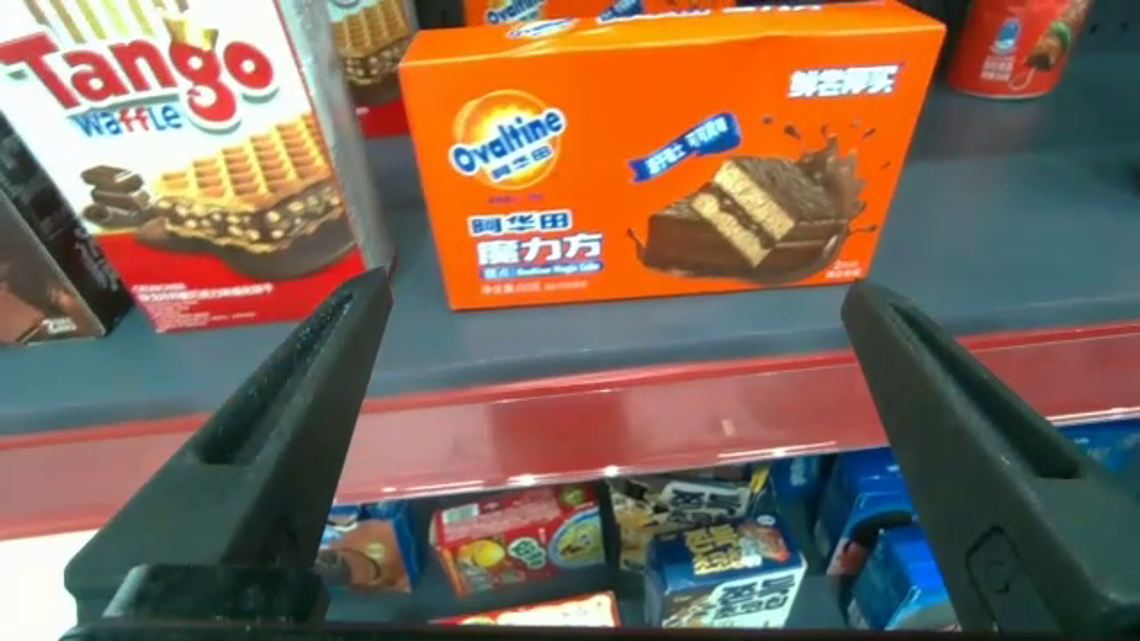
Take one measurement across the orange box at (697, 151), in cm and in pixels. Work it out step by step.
Actual size ≈ 17.0 cm
Edge pixels: (420, 171), (910, 136)
Apparent size = √((910 - 420)² + (171 - 136)²) = 491 px
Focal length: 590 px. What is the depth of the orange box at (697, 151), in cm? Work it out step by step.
Depth = focal length × actual size / apparent size = 590 × 17.0 / 491 = 20.4 cm
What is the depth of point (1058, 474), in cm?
7.8
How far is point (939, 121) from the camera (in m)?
0.376
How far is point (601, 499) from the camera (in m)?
0.551
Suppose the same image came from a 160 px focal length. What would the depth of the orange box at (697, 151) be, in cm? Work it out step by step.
Depth = focal length × actual size / apparent size = 160 × 17.0 / 491 = 5.5 cm
